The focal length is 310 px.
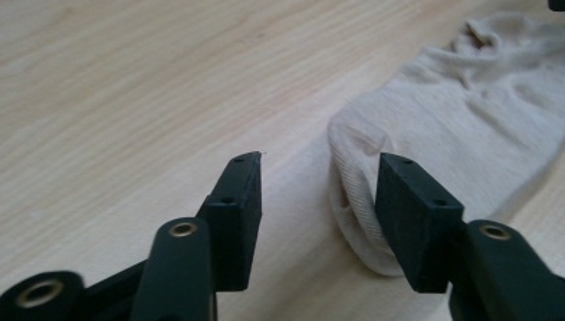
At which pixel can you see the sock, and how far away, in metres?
[475,110], 0.165 metres

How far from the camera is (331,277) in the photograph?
132mm

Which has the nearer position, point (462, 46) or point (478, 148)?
point (478, 148)

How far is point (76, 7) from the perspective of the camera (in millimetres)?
232

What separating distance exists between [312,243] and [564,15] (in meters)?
0.24

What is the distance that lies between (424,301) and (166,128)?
0.15m

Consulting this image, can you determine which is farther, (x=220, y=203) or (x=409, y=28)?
(x=409, y=28)

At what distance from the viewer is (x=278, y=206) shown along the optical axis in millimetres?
149

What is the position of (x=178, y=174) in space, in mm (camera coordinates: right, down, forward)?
(-52, 7, 159)

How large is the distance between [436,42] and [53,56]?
0.25m

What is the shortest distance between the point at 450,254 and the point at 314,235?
0.07 metres

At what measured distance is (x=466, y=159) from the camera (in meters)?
0.14

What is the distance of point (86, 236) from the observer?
0.14 m

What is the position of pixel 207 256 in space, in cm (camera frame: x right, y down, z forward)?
(-1.5, 1.9, 6.1)

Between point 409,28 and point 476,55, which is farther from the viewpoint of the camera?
point 409,28

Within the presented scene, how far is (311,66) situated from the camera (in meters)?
0.20

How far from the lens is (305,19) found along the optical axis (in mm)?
218

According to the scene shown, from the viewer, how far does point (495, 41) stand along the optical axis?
0.19m
